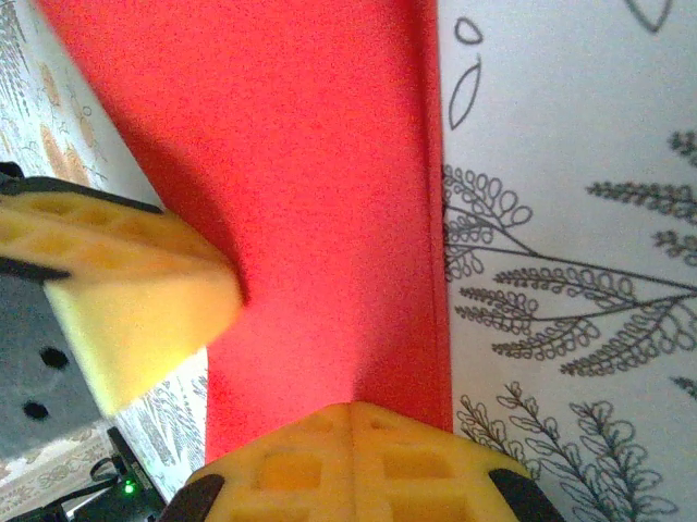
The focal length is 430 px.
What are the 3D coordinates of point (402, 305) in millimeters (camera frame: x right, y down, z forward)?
(8, 7, 71)

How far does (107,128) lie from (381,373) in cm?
13.2

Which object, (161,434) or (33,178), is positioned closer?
(33,178)

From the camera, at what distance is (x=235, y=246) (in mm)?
106

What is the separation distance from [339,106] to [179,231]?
0.072m

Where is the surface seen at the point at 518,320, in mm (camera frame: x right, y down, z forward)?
(22, 8, 56)

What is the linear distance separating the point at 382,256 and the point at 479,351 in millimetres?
21

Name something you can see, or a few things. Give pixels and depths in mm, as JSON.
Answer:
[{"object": "sheet", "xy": [317, 185], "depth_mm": 75}]

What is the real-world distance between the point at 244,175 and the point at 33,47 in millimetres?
161

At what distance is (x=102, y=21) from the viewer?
0.112 m

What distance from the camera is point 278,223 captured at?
88mm

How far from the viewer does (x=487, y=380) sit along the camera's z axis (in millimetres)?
63

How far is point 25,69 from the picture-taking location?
0.203 metres

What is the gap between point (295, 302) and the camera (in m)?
0.095

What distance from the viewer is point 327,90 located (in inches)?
2.56

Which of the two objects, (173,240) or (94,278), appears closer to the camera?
(94,278)

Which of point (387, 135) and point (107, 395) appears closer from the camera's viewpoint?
point (387, 135)

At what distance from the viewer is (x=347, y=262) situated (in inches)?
3.01
